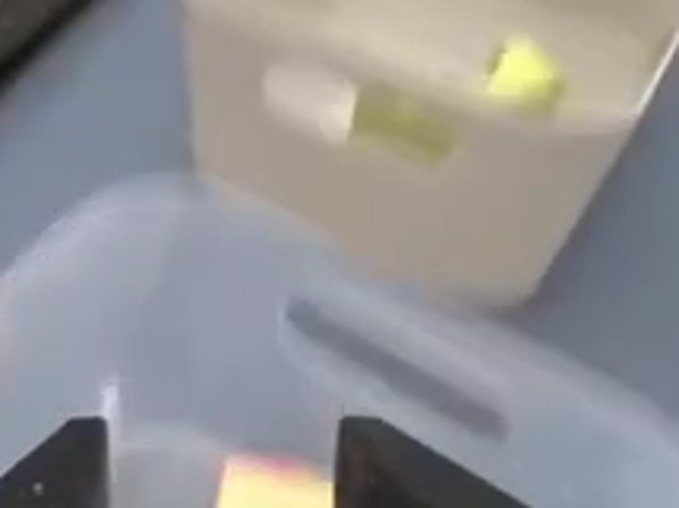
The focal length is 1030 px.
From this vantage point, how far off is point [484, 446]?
It's 23.0 centimeters away.
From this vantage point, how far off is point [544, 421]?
I'd say 21.8 centimeters.
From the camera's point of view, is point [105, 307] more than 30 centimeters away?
No.
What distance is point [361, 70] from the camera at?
Close to 28.8 centimeters.
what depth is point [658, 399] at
I'd say 31.7 centimeters.
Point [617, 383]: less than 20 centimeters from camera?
No.
